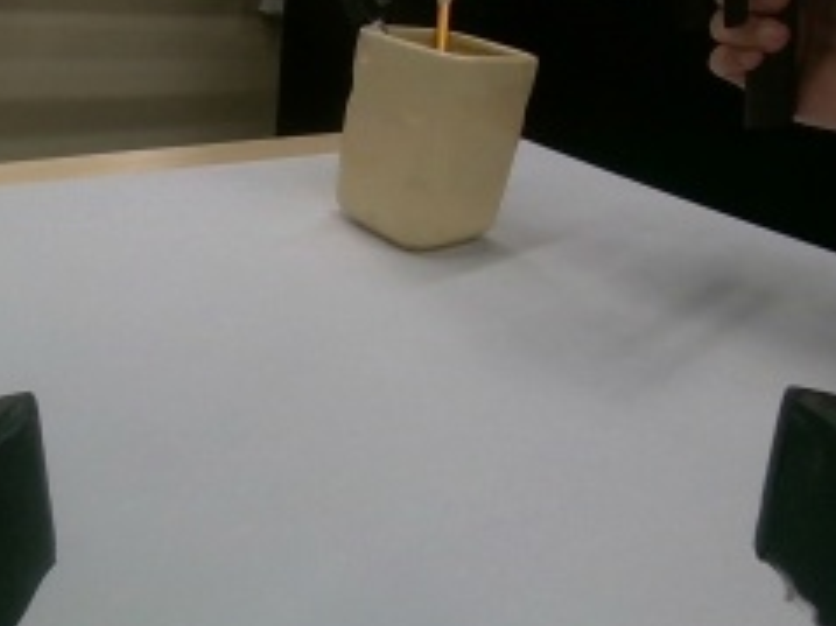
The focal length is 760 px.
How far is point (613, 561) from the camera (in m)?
0.244
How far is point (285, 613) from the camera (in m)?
0.206
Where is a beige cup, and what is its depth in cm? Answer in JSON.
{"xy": [435, 117], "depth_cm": 39.5}
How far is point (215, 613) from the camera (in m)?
0.202
